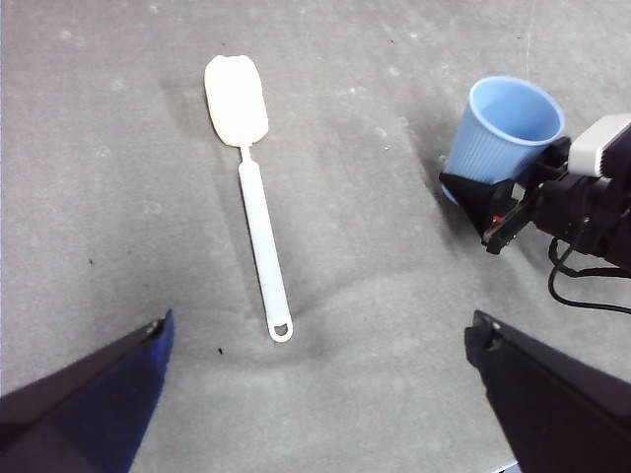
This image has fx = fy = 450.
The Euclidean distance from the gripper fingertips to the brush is twenty-six centimetres.
